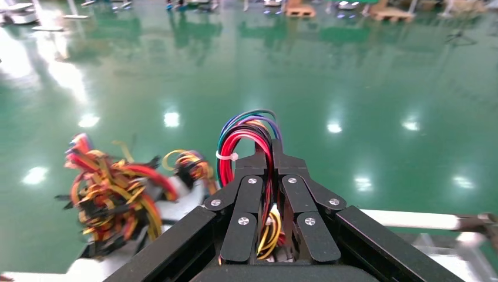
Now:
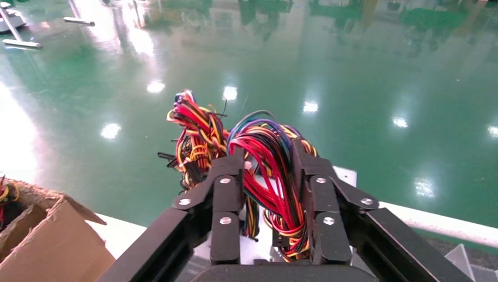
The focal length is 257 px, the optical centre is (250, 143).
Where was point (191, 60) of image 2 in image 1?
[125, 90]
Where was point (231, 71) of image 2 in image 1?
[169, 97]
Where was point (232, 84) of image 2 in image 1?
[171, 110]
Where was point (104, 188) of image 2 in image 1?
[30, 243]
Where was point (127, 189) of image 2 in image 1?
[60, 239]
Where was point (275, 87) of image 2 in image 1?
[213, 109]
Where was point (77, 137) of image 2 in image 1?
out of view
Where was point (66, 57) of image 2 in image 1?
out of view
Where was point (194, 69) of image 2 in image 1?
[128, 98]
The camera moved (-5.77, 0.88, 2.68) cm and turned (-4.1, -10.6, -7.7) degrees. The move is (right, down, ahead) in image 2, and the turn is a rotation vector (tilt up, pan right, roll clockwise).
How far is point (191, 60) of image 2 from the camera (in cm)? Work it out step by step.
In image 1: (125, 90)
Lens distortion: small
Without the rotation = (125, 90) rotated by (4.1, 10.6, 7.7) degrees = (186, 62)
Shift in x = 186 − 191 = -5 px, too small to triangulate
Depth ≈ 238.5 cm
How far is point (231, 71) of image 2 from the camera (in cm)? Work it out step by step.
In image 1: (169, 97)
Lens distortion: small
Without the rotation = (169, 97) rotated by (4.1, 10.6, 7.7) degrees = (226, 73)
Shift in x = 226 − 231 = -5 px, too small to triangulate
Depth ≈ 223.2 cm
